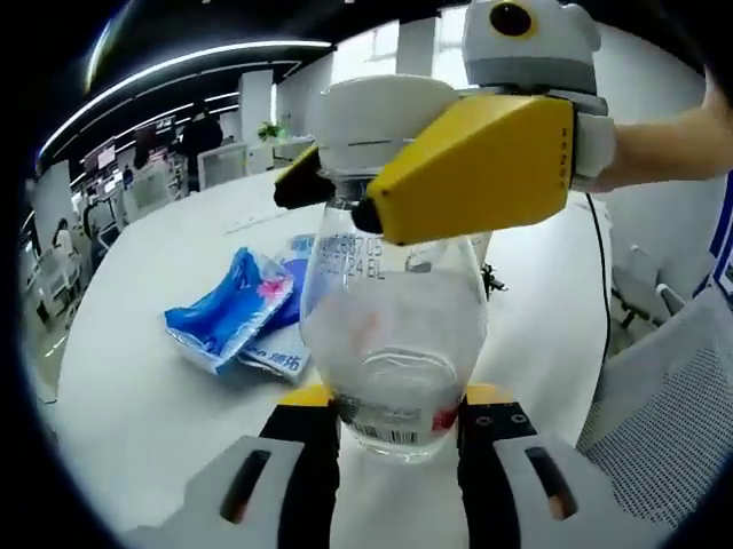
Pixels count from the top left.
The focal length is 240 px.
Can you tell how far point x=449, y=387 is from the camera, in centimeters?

Around 7.0 cm.

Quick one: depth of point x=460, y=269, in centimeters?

I'd estimate 6.1 cm.

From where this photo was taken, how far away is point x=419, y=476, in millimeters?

The camera is 121 mm from point x=419, y=476.

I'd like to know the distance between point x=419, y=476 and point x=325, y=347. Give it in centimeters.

About 12.7 cm apart.

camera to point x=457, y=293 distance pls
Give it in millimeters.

Estimated at 62 mm.

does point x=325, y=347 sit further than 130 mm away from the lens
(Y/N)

N

